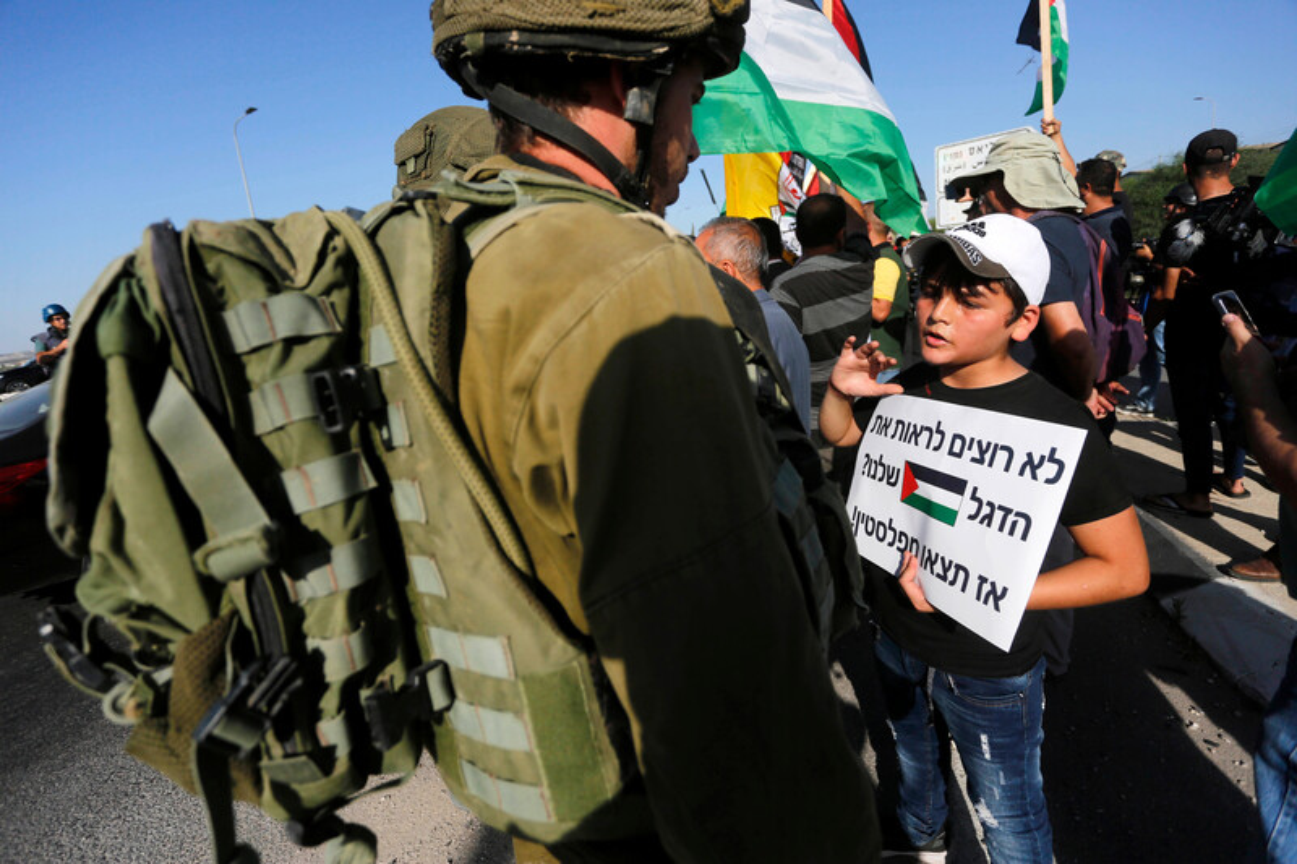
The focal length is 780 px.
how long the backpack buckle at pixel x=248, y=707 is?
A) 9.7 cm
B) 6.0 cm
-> A
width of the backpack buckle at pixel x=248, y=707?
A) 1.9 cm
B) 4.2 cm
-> B
